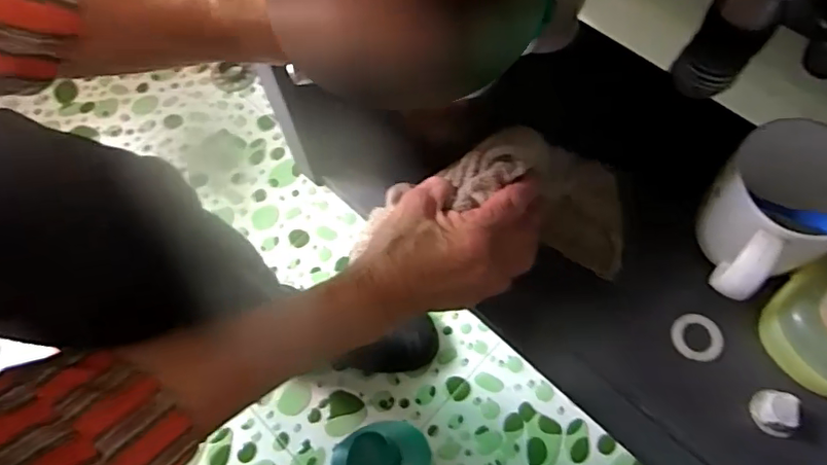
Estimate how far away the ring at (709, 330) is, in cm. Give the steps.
Edge pixels: (670, 337), (724, 338)
Real size ≈ 3.9 cm
Size in pixels = √((724 - 670)² + (338 - 337)²) = 54 px
Focal length ≈ 570 px
Depth = focal length · real size / size in pixels = 570 · 3.9 / 54 = 41.2 cm
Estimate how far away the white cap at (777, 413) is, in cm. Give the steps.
Edge pixels: (749, 411), (800, 411)
Real size ≈ 3.4 cm
Size in pixels = 800 - 749 = 51 px
Depth = focal length · real size / size in pixels = 570 · 3.4 / 51 = 38.0 cm
